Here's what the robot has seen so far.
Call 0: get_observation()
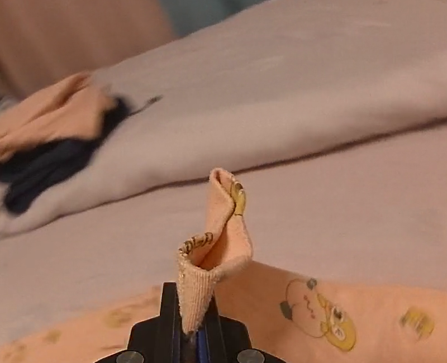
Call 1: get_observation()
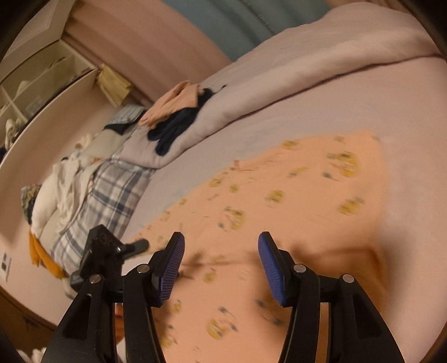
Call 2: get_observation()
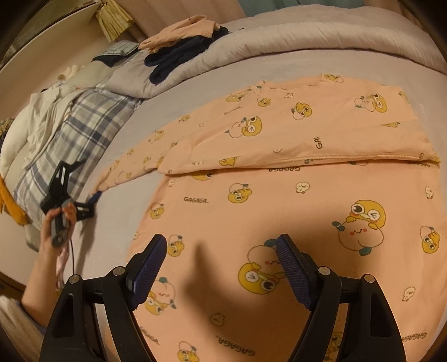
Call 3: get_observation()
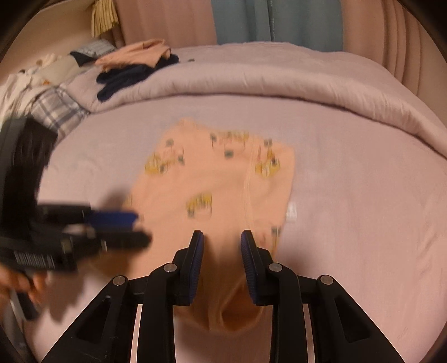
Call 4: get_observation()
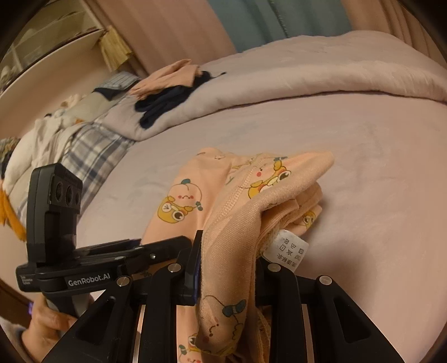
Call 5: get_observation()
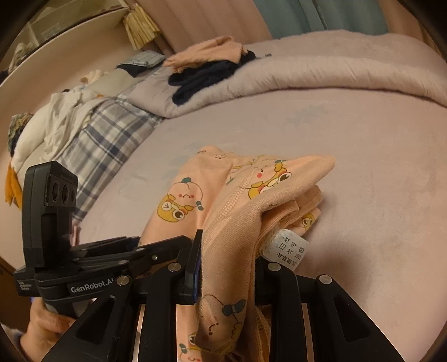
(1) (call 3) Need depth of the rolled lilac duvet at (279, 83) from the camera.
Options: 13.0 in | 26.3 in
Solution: 13.0 in
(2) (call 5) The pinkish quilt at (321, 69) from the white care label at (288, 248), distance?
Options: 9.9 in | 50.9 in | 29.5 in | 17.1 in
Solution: 17.1 in
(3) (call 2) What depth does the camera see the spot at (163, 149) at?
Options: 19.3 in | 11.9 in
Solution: 11.9 in
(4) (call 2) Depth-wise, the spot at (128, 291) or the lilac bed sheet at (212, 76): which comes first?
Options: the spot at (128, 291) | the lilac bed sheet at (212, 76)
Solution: the spot at (128, 291)
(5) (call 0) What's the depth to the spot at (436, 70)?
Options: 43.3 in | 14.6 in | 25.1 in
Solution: 14.6 in
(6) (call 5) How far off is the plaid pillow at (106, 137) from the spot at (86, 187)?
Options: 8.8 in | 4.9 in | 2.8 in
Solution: 8.8 in
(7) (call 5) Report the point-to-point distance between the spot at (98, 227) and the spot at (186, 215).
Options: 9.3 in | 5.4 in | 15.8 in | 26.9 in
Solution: 15.8 in
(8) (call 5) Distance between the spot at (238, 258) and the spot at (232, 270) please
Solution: 0.3 in
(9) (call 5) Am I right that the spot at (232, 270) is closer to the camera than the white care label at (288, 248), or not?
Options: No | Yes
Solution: Yes
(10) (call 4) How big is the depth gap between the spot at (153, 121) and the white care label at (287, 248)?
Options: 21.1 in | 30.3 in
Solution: 21.1 in
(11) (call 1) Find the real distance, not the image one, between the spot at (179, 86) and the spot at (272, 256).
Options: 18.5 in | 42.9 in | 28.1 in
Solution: 28.1 in
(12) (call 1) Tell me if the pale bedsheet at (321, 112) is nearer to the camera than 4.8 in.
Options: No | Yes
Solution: No
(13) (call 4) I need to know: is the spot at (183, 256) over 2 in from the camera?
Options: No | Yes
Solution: Yes
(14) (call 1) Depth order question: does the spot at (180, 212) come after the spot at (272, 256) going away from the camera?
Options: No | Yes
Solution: Yes
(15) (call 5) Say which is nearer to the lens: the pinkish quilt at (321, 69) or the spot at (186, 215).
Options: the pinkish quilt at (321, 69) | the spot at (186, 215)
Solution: the spot at (186, 215)
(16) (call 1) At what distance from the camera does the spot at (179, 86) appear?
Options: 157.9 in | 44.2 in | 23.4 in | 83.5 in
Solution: 23.4 in
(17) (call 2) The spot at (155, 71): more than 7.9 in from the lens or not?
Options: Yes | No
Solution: Yes
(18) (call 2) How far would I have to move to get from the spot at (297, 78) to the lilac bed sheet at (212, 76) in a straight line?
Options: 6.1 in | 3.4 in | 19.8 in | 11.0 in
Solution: 11.0 in
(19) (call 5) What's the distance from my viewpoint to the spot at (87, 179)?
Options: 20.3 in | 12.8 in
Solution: 20.3 in
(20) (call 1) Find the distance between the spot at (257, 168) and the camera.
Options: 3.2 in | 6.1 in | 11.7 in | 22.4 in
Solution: 11.7 in
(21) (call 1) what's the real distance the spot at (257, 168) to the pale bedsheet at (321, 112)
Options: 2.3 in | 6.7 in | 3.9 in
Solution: 6.7 in
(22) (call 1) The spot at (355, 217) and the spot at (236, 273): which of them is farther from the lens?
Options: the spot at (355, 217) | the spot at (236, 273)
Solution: the spot at (236, 273)
